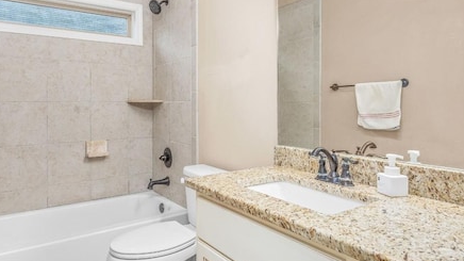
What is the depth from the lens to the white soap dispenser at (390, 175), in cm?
105.8
